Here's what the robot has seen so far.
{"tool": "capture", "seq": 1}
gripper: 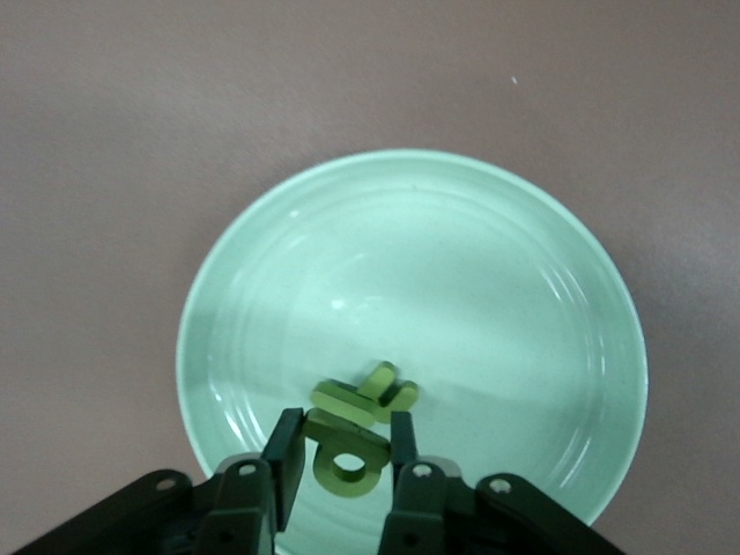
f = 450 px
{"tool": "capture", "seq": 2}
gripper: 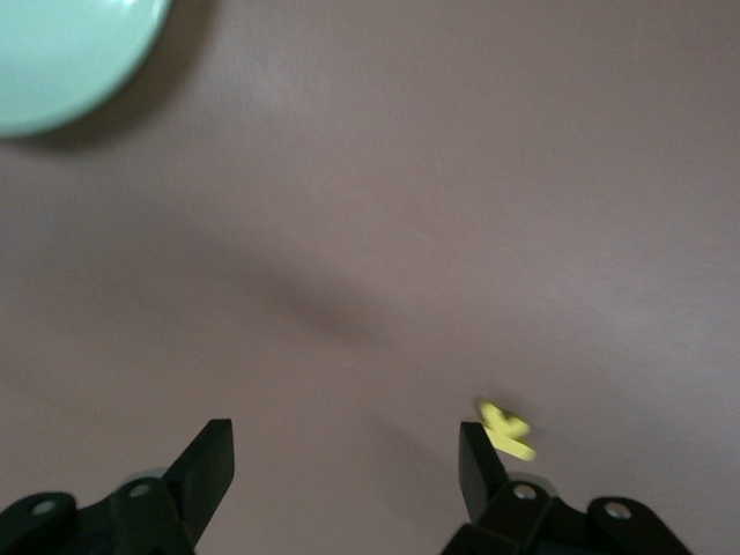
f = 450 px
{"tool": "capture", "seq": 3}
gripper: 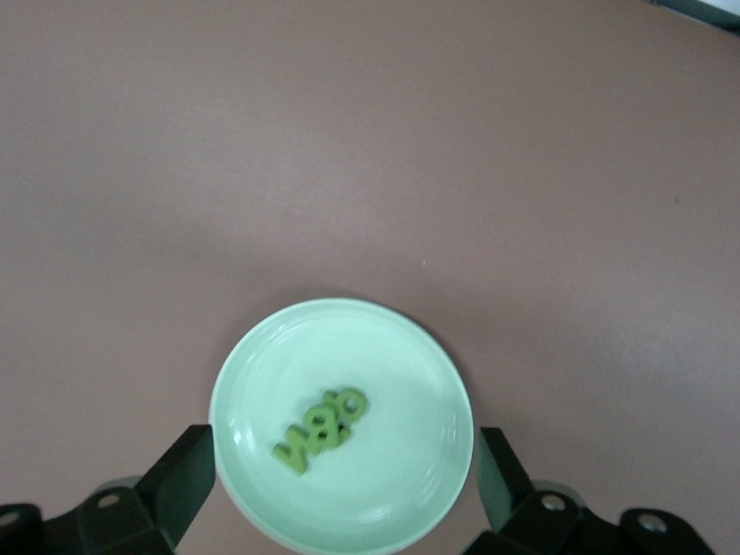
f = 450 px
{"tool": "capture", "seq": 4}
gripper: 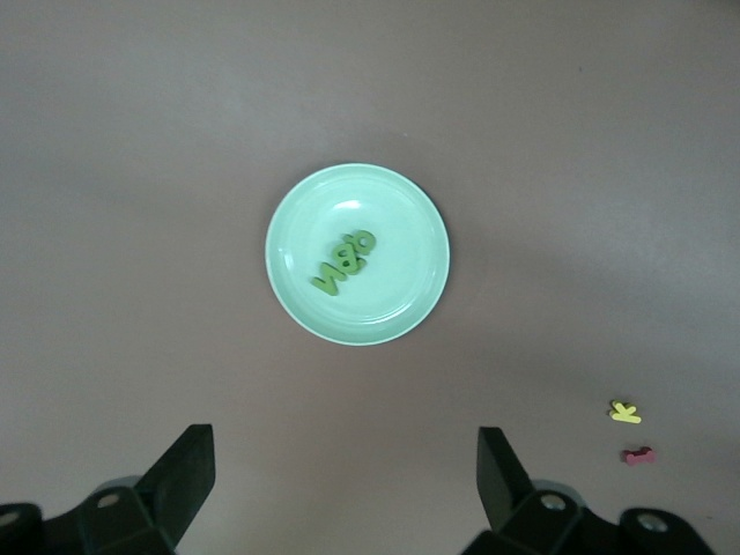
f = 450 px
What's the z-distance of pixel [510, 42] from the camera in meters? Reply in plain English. Seen from the camera, pixel [510, 42] lies at a depth of 0.454 metres.
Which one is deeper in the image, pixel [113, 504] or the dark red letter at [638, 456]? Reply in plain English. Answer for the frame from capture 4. Checking the dark red letter at [638, 456] against pixel [113, 504], the farther from the camera turns out to be the dark red letter at [638, 456].
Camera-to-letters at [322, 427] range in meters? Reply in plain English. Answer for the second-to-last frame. The estimated depth of the letters at [322, 427] from the camera is 0.342 metres.
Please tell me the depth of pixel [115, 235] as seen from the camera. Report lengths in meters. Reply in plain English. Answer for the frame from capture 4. The distance between the lens and pixel [115, 235] is 0.524 metres.
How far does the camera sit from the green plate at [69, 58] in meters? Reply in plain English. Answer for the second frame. From where the picture was taken, the green plate at [69, 58] is about 0.230 metres away.
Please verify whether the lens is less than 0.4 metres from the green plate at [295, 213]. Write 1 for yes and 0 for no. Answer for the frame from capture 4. 0
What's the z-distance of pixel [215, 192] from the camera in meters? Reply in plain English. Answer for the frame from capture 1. Pixel [215, 192] has a depth from the camera of 0.212 metres.
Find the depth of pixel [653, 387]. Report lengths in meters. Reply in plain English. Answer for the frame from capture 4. Along the camera's viewing axis, pixel [653, 387] is 0.523 metres out.
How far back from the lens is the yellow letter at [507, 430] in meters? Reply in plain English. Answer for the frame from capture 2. The distance between the lens and the yellow letter at [507, 430] is 0.245 metres.
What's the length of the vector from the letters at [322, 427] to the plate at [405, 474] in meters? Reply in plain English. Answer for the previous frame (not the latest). A straight line from the letters at [322, 427] to the plate at [405, 474] would be 0.075 metres long.
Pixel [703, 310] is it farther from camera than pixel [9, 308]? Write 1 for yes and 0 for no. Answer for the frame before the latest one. 0
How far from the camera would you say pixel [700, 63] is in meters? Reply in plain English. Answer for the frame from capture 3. The camera is separated from pixel [700, 63] by 0.316 metres.
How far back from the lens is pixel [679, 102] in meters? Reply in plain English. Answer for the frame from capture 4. Along the camera's viewing axis, pixel [679, 102] is 0.455 metres out.
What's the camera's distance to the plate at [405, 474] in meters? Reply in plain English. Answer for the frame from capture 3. From where the picture was taken, the plate at [405, 474] is about 0.348 metres away.
